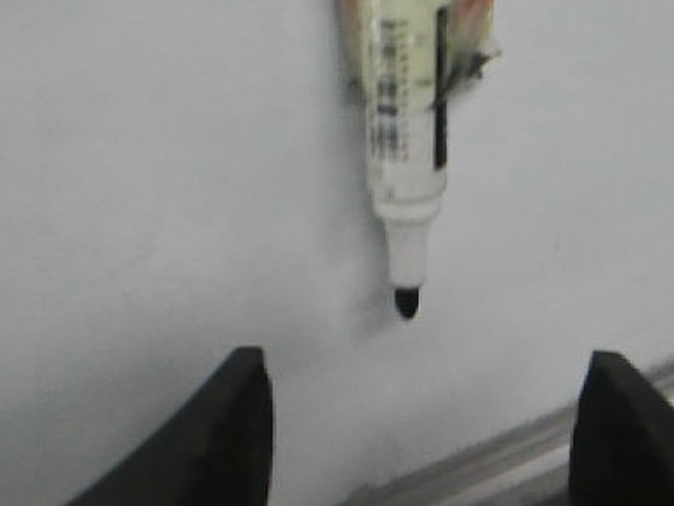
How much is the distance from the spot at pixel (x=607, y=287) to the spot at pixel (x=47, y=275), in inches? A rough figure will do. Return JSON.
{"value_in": 5}

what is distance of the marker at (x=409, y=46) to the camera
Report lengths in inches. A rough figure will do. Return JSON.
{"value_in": 5}

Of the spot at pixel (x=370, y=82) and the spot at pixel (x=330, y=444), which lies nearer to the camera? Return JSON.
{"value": "spot at pixel (x=370, y=82)"}

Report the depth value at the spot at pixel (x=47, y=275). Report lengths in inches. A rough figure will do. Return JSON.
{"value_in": 7}

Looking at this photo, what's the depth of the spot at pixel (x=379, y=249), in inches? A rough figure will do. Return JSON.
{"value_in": 7}

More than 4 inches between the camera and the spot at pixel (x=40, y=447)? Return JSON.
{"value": true}

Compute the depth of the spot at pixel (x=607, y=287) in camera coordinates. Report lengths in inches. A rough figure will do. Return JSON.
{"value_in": 8}

